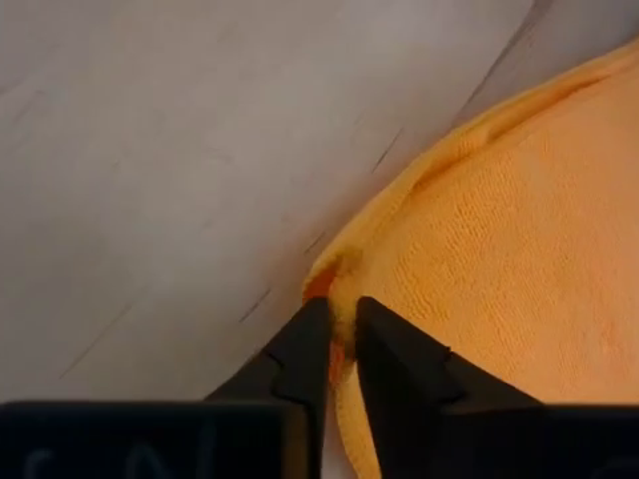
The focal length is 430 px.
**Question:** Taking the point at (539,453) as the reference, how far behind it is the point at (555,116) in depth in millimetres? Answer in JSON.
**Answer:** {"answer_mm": 139}

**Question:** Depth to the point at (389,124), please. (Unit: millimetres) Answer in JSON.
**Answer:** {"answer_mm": 144}

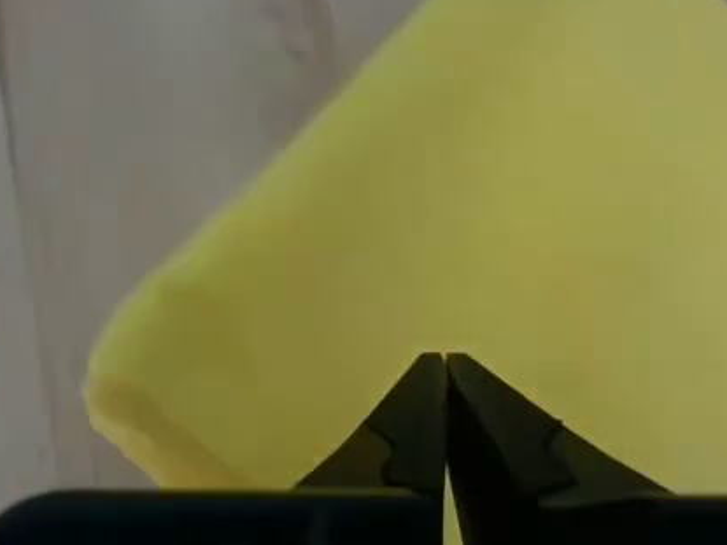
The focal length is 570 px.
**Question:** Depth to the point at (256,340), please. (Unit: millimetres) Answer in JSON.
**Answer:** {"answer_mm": 142}

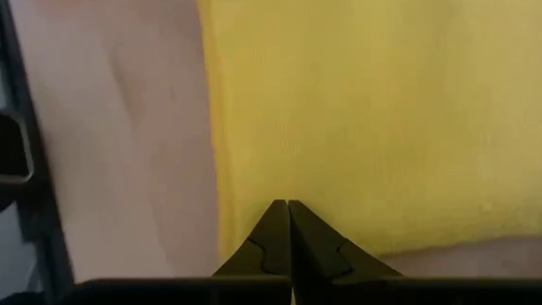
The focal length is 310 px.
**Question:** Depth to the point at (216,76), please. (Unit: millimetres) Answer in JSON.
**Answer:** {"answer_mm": 136}

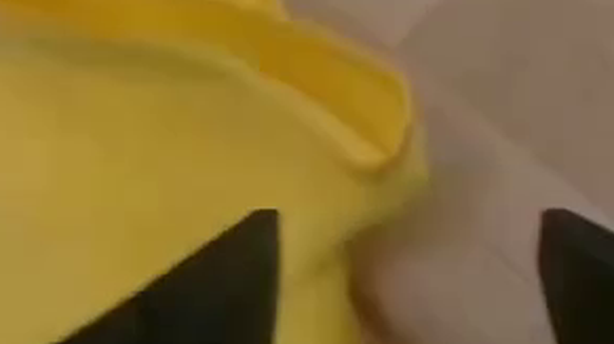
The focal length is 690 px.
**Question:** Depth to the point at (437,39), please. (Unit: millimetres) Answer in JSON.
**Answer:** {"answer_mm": 161}

